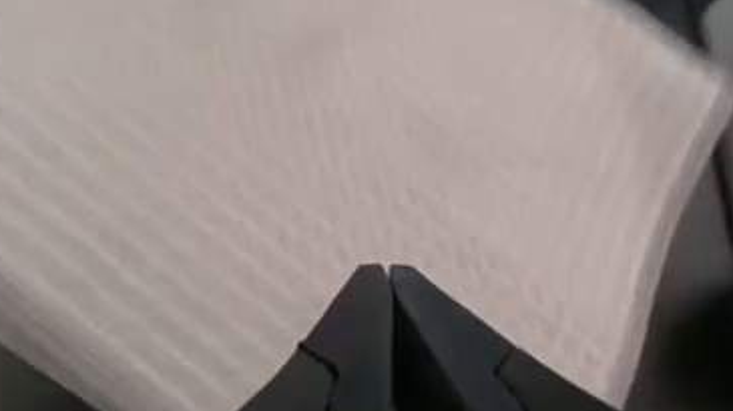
Quick one: depth of the surface at column 468, row 157, in centimetres? Roughly is fine. 19 centimetres.
From this vantage point, how far off is the surface at column 169, row 129, in centimetres? Roughly is fine. 16 centimetres.
Depth order question: does the surface at column 501, row 221 come after the surface at column 314, row 245 going away from the camera? Yes.
Taking depth into account, what's the distance between the surface at column 217, row 9 and the surface at column 314, row 245, in centimetres? Roughly is fine. 7 centimetres.
I'd like the distance from the camera to the surface at column 217, row 9. In centimetres, please. Roughly is fine. 17 centimetres.
Give me the range from the camera to the surface at column 390, row 195. In centimetres, please. Roughly is fine. 18 centimetres.
